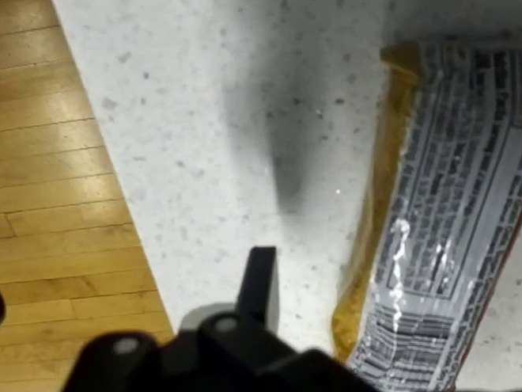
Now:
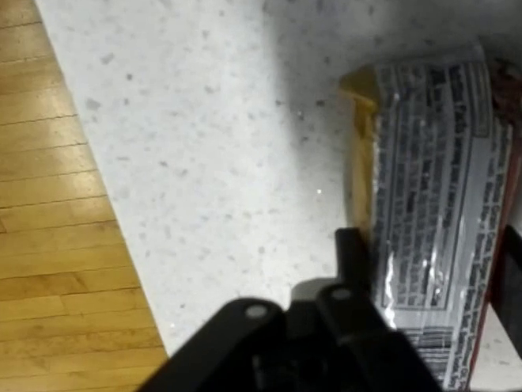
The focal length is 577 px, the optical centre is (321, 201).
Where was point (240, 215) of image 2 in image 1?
[257, 215]
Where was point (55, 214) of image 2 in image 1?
[65, 218]
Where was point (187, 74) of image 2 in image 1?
[204, 72]
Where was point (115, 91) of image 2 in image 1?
[132, 90]
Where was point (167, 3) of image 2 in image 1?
[184, 1]
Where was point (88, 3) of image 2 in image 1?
[105, 1]
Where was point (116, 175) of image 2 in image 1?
[132, 175]
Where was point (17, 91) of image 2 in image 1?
[26, 96]
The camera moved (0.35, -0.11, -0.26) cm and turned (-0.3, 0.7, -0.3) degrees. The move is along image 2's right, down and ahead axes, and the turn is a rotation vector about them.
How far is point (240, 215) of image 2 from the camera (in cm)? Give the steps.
In image 1: (257, 215)
Lens distortion: small
Corrected for the turn = (257, 215) rotated by (0.3, -0.7, 0.3) degrees = (250, 212)
Shift in x = 250 − 240 = 10 px
Pixels from centre = 250 − 321 = -71 px
Depth = (focal length × move right − pixels from centre × move ahead) / shift = (577 × 0.35 − (-71) × (-0.26)) / 10 = (201.95 − 18.46) / 10 = 183.49 / 10 = 18.3 cm
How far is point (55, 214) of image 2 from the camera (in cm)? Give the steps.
In image 1: (65, 218)
Lens distortion: small
Corrected for the turn = (65, 218) rotated by (0.3, -0.7, 0.3) degrees = (56, 214)
Shift in x = 56 − 55 = 1 px, too small to triangulate
Depth ≈ 122.3 cm
